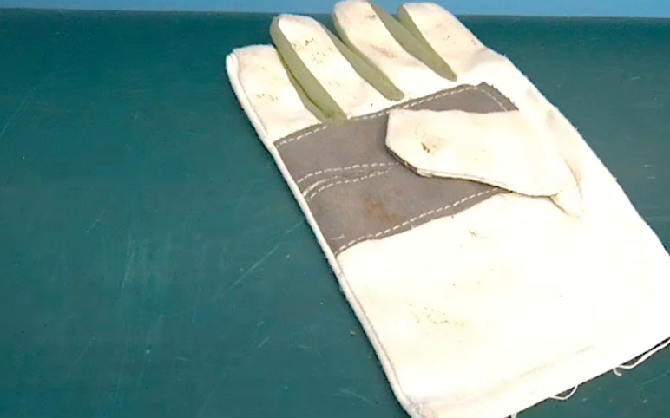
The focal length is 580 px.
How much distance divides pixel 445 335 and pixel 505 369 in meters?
0.024

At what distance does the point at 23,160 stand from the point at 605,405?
260 millimetres

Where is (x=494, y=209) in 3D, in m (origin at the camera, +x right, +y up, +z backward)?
(0.066, -0.001, -0.236)

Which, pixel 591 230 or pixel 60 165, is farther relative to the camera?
pixel 60 165

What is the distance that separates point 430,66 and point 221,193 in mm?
123

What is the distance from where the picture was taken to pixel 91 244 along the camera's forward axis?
0.816 feet

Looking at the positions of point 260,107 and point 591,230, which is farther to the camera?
point 260,107

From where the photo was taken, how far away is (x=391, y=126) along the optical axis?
0.272 m

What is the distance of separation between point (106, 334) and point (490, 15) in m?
0.273

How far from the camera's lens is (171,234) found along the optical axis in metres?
0.249

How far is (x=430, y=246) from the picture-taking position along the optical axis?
0.734 ft

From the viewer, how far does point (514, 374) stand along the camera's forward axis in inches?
7.04

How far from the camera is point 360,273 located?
0.714 feet

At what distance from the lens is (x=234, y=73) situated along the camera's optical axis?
0.313 m

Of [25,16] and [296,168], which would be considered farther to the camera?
[25,16]

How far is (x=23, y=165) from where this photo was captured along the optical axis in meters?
0.289

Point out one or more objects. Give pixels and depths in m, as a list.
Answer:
- glove [463, 220]: 0.233 m

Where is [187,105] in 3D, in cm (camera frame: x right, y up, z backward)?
(-6.7, 4.3, -31.3)
